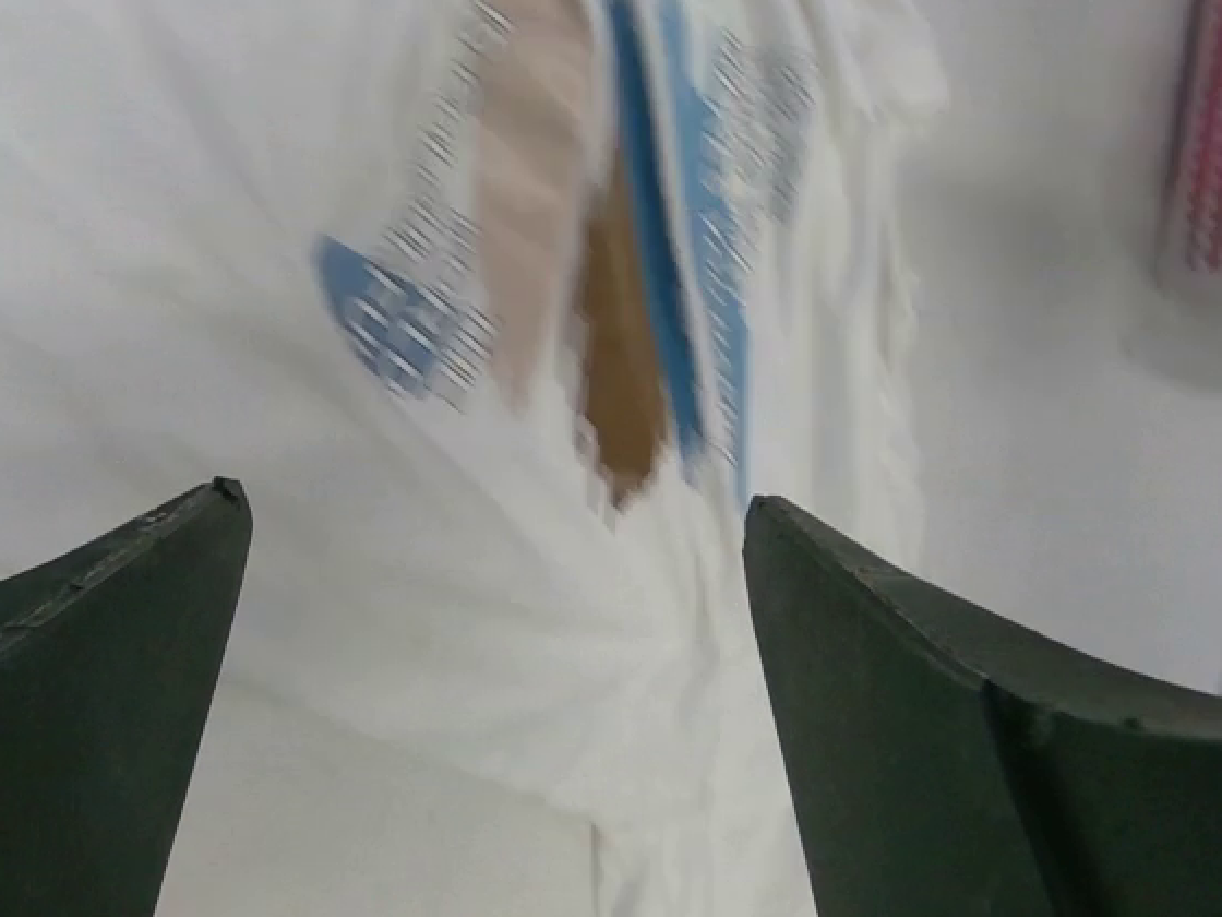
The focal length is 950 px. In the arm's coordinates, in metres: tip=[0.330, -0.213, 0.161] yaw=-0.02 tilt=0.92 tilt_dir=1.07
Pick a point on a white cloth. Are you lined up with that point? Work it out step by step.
White cloth: pixel (22, 108)
Spot straight below the gripper: (245, 415)
Gap right in the picture ≈ -0.056 m
Gap up in the picture ≈ 0.084 m
Picture right, in the arm's axes = (cos(yaw), sin(yaw)) = (cos(-0.02), sin(-0.02)) = (1.000, -0.020)
Picture up, in the arm's axes = (-sin(yaw), cos(yaw)) = (0.020, 1.000)
Move = gap right * picture right + gap up * picture up = -0.056 * (1.000, -0.020) + 0.084 * (0.020, 1.000) = (-0.054, 0.085) m
Goal = tip + move = (0.330, -0.213) + (-0.054, 0.085) = (0.276, -0.128) m
Distance to move = sqrt((-0.054)^2 + 0.085^2) = 0.101 m
Lined up (within 0.02 m)? 0.101 >= 0.02, so no
